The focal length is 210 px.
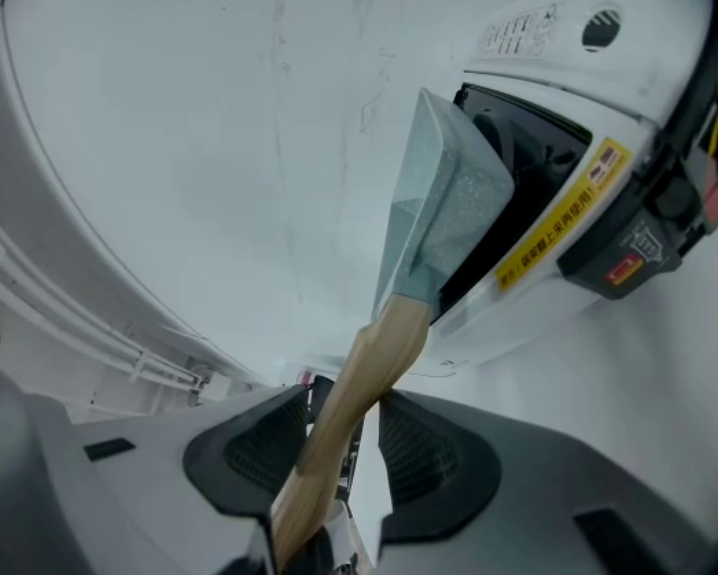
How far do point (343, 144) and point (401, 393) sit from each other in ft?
1.08

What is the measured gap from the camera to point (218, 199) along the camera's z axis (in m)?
0.39

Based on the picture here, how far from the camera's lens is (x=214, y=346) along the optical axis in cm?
197.0

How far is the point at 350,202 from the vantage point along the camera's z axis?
36.6cm

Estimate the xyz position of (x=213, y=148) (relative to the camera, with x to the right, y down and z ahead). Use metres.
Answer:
(-0.265, -0.259, 0.291)

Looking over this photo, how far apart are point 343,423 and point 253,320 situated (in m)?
1.04

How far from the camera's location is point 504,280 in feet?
0.33

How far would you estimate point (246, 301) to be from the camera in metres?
0.80

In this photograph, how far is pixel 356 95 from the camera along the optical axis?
21.9 cm

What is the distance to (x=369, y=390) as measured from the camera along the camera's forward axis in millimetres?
96

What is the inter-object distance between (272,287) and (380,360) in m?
0.64

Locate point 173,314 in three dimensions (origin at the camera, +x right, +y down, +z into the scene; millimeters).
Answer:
(-1486, 222, 1312)

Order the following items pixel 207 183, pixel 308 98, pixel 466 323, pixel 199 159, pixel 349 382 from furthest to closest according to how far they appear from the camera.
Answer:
pixel 207 183, pixel 199 159, pixel 308 98, pixel 466 323, pixel 349 382

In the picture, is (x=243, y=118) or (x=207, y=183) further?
(x=207, y=183)

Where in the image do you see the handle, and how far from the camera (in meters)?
(348, 404), 0.094 meters

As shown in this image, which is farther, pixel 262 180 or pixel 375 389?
pixel 262 180

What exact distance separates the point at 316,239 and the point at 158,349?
3.76 meters

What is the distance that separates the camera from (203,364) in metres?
3.35

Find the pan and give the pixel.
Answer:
[442,205]
